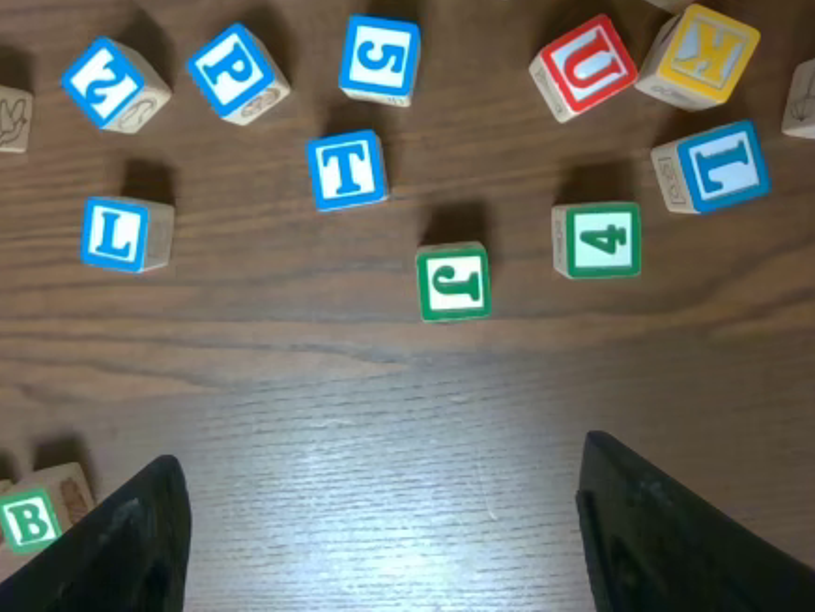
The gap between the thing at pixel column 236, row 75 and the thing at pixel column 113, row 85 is 0.018m.
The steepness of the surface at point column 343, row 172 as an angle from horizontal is 0°.
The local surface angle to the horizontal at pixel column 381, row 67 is 0°.
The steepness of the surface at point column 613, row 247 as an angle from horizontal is 2°.
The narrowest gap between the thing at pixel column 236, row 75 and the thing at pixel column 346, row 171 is 0.026m.
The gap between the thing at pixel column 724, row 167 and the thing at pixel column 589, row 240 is 0.017m.
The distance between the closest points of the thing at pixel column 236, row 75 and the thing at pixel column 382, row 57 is 0.025m.
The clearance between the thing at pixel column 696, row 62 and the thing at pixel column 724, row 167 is 0.009m.
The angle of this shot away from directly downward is 11°.
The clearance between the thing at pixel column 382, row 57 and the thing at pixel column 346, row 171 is 0.012m.
